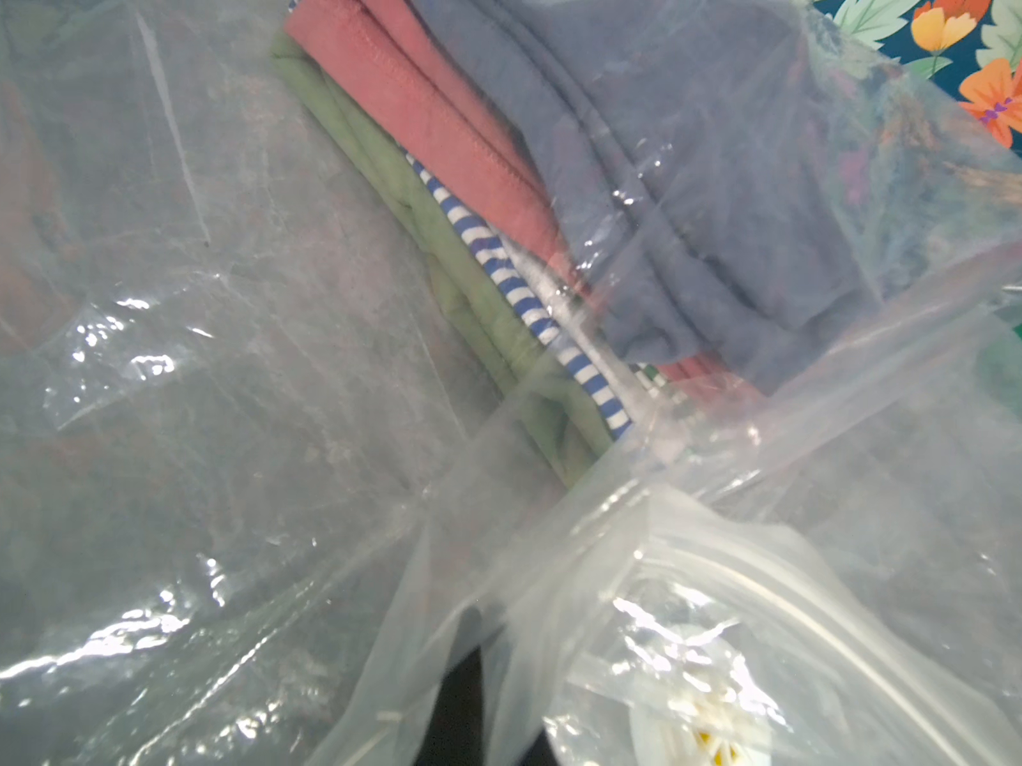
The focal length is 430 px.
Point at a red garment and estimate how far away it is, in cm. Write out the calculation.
Pixel: (373, 49)
Edges: (420, 160), (481, 99)
Size in the image = √((481 − 420)² + (160 − 99)²) = 86 px
Real size ≈ 3.0 cm
Distance = focal length × real size / size in the image = 430 × 3.0 / 86 = 15.0 cm
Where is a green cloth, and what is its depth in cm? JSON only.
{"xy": [373, 152], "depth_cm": 18.3}
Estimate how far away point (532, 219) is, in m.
0.149
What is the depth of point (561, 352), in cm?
14.9
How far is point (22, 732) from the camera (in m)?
0.104
